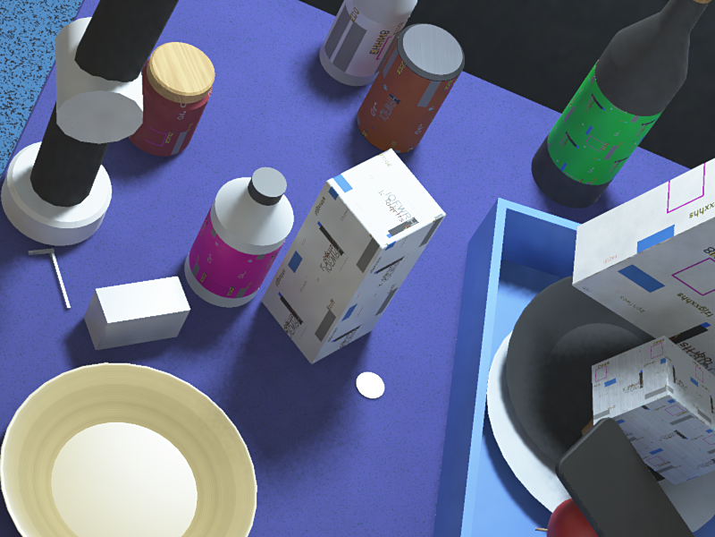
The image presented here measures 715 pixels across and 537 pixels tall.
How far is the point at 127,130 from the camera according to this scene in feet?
5.511

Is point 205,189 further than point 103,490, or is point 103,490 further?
point 205,189

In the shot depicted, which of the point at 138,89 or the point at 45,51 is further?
the point at 45,51

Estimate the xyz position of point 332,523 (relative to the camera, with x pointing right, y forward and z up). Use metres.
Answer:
(-0.021, 1.740, -0.212)

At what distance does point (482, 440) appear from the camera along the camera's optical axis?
1.832m

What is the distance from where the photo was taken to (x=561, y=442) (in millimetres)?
1844

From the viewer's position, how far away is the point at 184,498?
1.702 m

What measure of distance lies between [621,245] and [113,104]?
446 millimetres

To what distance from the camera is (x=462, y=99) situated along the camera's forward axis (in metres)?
2.050

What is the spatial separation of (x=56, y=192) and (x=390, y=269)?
290mm

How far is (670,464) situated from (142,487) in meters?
0.463

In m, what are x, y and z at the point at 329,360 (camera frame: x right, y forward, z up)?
(-0.025, 1.829, -0.080)

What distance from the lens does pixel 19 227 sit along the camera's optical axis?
5.866ft

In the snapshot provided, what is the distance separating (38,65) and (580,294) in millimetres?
1268

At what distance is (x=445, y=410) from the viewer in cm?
184.0

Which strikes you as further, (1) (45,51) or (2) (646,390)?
(1) (45,51)

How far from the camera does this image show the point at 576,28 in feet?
7.210
